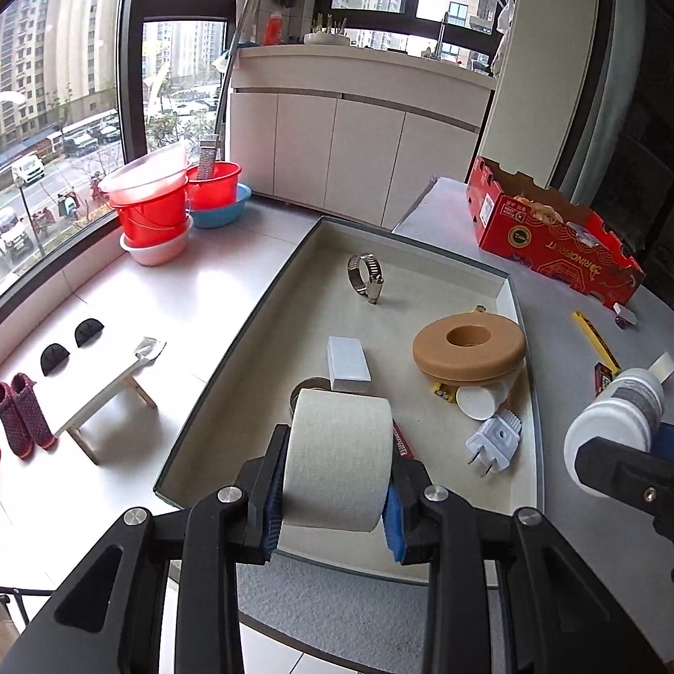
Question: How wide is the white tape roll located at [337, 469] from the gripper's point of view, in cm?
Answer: Something like 3.0 centimetres.

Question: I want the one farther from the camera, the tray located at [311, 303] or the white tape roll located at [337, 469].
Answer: Probably the tray.

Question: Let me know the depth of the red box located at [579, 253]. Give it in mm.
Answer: 334 millimetres from the camera.

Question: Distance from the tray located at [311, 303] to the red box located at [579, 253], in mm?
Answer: The distance is about 387 millimetres.

